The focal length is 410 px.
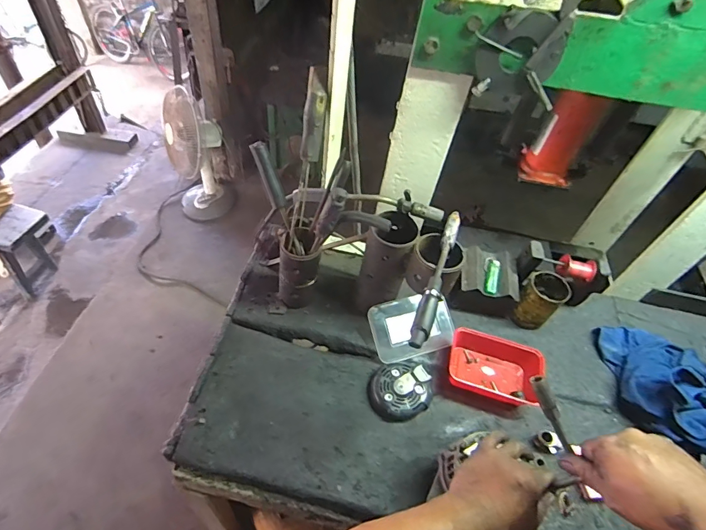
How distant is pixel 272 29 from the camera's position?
242.8 cm

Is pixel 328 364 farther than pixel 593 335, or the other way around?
pixel 593 335

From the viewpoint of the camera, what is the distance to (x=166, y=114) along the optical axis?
1.946 m

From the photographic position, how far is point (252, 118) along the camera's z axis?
2212mm

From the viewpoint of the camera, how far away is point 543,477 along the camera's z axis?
552mm

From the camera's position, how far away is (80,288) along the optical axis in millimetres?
2120

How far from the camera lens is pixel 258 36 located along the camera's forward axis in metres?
2.158

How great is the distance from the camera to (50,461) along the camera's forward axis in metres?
1.326

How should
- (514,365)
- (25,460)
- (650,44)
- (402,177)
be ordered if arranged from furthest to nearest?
(25,460) > (402,177) > (514,365) > (650,44)

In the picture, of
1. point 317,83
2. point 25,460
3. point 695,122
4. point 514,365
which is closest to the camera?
point 317,83

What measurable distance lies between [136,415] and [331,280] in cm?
107.2

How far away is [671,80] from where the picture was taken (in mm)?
755

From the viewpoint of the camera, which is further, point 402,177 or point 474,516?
point 402,177

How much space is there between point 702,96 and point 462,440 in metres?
0.732

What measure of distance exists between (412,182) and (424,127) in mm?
143

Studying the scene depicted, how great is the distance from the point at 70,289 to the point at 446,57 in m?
2.253

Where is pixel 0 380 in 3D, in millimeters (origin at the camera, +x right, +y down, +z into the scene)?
(-1689, 553, 1808)

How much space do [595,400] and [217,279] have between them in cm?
172.6

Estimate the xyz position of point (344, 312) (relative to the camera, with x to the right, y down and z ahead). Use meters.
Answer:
(-0.021, 0.104, 0.895)

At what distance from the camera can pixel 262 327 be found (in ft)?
2.799

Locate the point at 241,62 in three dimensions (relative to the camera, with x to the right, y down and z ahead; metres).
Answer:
(-0.571, -1.031, 2.022)

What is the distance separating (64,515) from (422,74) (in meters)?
1.677
